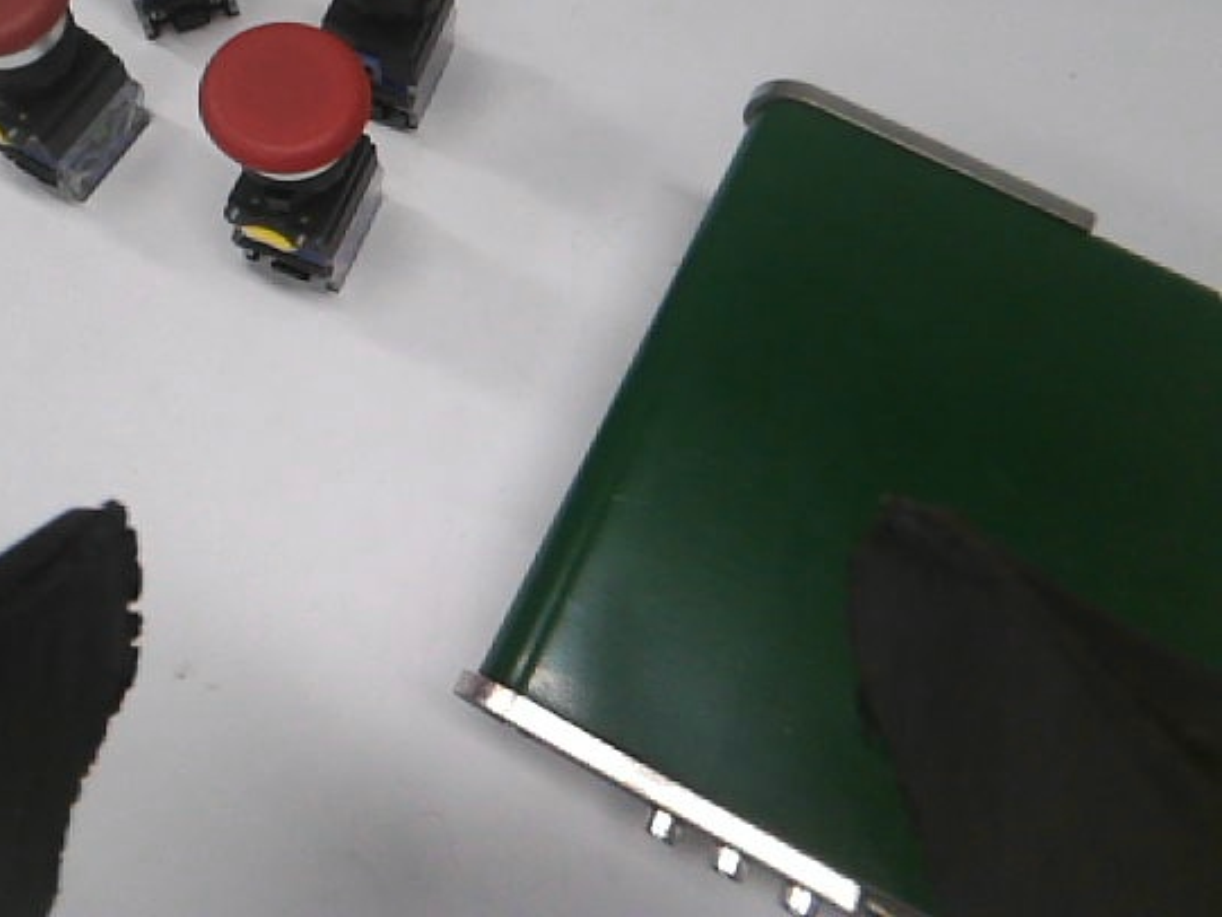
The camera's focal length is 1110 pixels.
the red button at pixel (285, 86) grasp width: 4 centimetres.
the red button at pixel (285, 86) z-depth: 25 centimetres.
